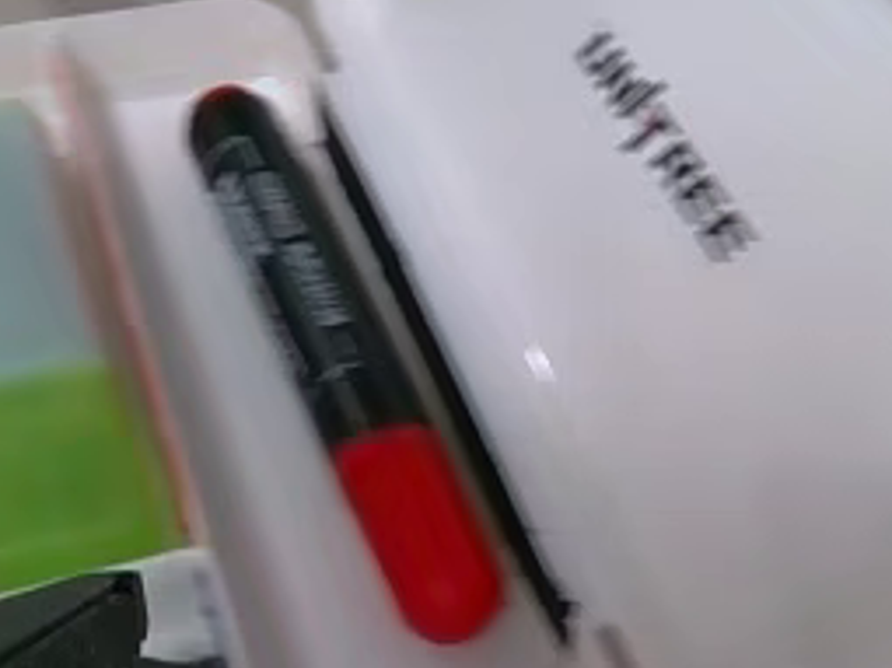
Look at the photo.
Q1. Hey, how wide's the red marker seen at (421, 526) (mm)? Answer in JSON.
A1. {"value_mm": 17}

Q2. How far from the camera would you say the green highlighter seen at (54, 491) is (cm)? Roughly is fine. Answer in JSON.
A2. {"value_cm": 21}

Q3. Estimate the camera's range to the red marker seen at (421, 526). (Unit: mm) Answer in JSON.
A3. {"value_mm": 211}

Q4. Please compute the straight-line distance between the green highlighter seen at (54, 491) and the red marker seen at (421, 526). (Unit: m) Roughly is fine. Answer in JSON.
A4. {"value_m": 0.06}

